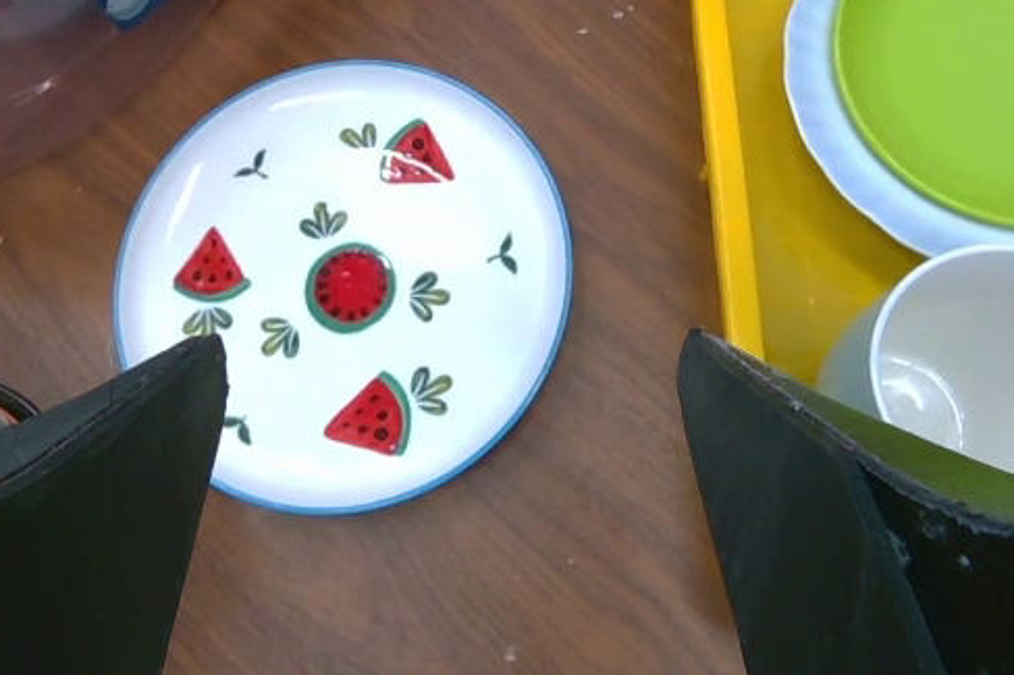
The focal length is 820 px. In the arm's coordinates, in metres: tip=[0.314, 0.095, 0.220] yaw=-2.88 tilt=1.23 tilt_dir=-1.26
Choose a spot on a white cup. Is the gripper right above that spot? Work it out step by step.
White cup: pixel (981, 366)
Where the gripper would land: (516, 464)
Offset right in the picture ~ 0.176 m
Offset up in the picture ~ 0.030 m
Picture right, in the arm's axes = (cos(yaw), sin(yaw)) = (cos(-2.88), sin(-2.88)) = (-0.966, -0.259)
Picture up, in the arm's axes = (-sin(yaw), cos(yaw)) = (0.259, -0.966)
Move = offset right * picture right + offset up * picture up = 0.176 * (-0.966, -0.259) + 0.030 * (0.259, -0.966) = (-0.162, -0.075) m
Goal = tip + move = (0.314, 0.095) + (-0.162, -0.075) = (0.152, 0.020) m
Length of the move = sqrt((-0.162)**2 + (-0.075)**2) = 0.179 m
Lined up (within 0.02 m)? 0.179 >= 0.02, so no
